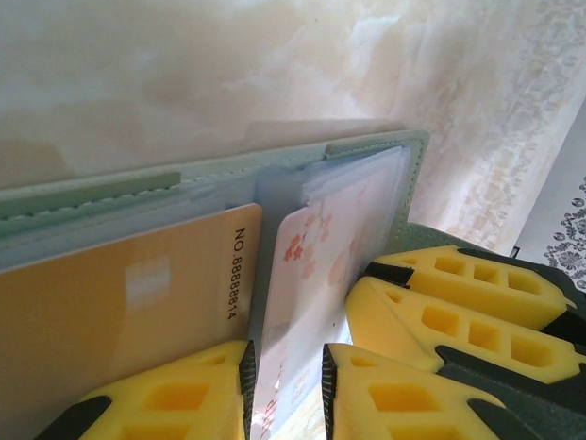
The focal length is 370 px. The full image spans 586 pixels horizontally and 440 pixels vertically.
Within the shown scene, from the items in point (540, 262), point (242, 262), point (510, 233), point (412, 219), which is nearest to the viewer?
point (242, 262)

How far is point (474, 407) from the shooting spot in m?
0.06

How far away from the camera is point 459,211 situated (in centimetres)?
23.5

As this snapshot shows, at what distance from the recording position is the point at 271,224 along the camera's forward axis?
85 millimetres

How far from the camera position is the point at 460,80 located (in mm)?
152

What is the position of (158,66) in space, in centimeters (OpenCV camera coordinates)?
(-2.2, -2.5, 5.9)

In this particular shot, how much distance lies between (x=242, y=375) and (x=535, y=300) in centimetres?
9.6

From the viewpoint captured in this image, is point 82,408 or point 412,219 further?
point 412,219

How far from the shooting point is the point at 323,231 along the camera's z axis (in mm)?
98

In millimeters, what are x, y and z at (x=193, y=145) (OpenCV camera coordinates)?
(-19, -14, 70)

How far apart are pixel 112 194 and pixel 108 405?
3.5cm

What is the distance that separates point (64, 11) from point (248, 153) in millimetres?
41

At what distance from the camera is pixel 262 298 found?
0.09m

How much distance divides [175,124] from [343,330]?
109 millimetres

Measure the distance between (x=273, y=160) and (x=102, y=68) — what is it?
41 millimetres

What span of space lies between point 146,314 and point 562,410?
9.3cm

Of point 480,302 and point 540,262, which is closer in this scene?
point 480,302

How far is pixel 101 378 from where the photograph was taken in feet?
0.22

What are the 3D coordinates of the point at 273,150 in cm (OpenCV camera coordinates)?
(-0.5, -1.6, 8.5)

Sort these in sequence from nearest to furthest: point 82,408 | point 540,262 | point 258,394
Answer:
point 82,408
point 258,394
point 540,262

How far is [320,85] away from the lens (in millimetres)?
90

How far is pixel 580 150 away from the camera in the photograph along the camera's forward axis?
1.696 feet

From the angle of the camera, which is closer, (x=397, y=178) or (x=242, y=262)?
(x=242, y=262)
